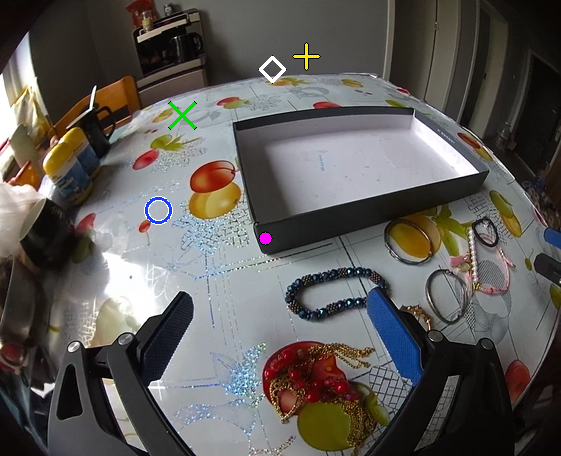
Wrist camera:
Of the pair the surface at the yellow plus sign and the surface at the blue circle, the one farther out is the surface at the yellow plus sign.
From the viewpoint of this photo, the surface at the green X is 38.6 cm away.
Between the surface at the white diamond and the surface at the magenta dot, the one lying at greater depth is the surface at the white diamond.
